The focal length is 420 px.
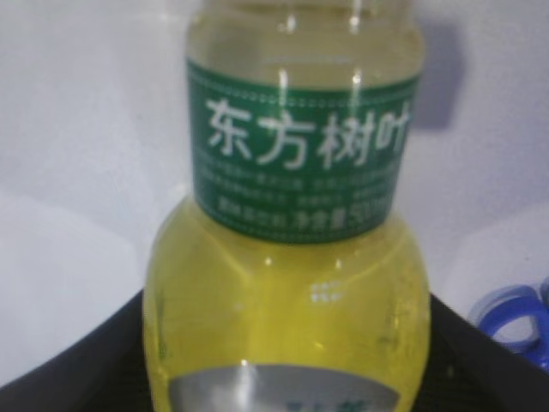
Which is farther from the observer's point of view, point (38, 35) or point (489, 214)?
point (489, 214)

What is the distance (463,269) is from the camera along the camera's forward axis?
14.0cm

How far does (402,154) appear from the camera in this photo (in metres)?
0.118

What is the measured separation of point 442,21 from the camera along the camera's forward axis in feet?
0.326

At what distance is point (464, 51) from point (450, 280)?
0.252ft

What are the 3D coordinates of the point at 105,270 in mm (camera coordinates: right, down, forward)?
(-58, 27, 145)

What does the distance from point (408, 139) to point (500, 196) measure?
35 millimetres

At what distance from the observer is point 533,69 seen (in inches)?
4.13

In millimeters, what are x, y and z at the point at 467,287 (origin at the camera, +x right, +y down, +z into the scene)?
(65, 33, 145)

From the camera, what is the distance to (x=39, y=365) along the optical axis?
0.570ft

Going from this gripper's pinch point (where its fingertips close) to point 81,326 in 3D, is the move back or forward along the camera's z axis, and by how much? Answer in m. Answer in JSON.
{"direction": "forward", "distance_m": 0.040}

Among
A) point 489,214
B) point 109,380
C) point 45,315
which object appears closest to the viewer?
point 109,380

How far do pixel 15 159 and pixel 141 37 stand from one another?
0.054m

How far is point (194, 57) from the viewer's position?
0.344 feet

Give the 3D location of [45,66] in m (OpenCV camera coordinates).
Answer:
(-0.058, -0.031, 0.107)

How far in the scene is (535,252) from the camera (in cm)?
13.6

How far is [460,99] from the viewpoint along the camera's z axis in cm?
10.9

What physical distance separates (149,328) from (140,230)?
1.95 inches

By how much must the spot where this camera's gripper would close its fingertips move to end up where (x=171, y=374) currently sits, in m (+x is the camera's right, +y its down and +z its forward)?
(-0.023, 0.004, -0.037)

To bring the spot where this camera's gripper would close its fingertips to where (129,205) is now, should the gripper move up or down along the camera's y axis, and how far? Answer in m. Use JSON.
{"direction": "up", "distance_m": 0.027}

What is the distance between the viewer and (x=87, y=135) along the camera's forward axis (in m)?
0.117

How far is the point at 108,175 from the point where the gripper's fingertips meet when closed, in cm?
6.3

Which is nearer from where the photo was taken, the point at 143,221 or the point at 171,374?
the point at 171,374

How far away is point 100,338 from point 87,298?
76 millimetres

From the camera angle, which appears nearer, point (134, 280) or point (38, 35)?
point (38, 35)

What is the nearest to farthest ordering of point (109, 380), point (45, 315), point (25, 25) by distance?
1. point (109, 380)
2. point (25, 25)
3. point (45, 315)

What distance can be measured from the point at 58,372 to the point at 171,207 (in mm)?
63
